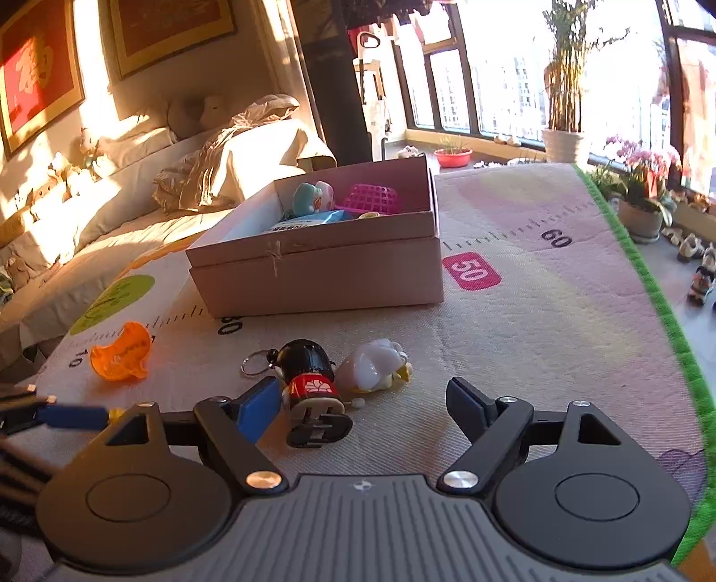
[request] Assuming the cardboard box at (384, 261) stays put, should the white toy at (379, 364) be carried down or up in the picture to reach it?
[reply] Up
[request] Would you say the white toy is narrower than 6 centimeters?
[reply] Yes
